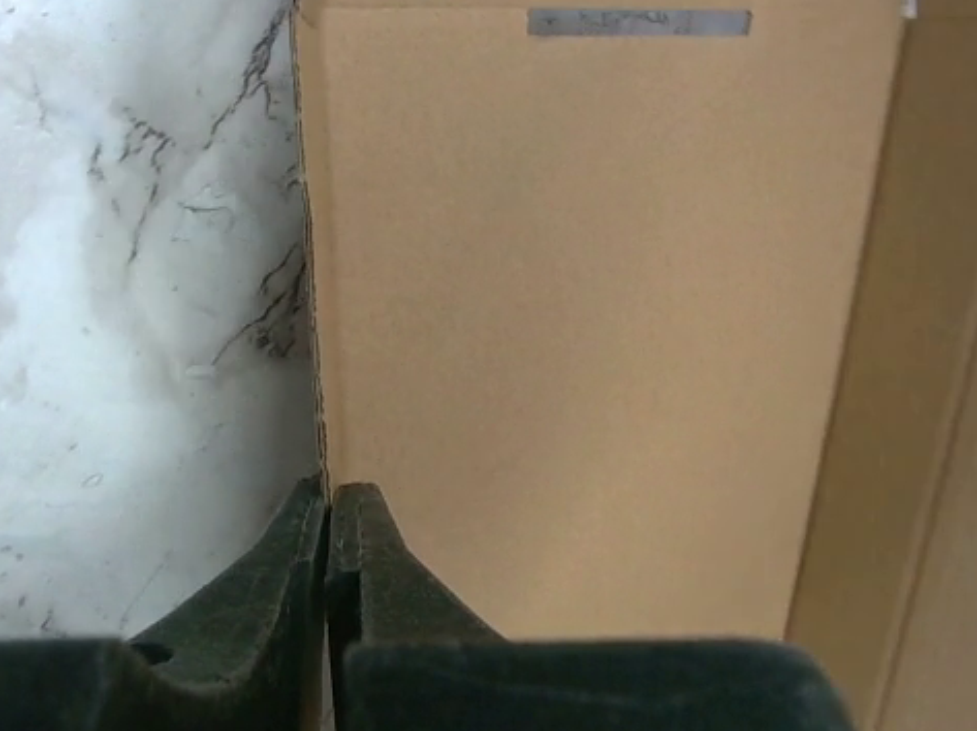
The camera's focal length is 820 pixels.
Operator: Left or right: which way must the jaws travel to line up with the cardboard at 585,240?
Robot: Right.
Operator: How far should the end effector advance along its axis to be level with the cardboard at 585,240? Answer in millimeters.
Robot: 56 mm.
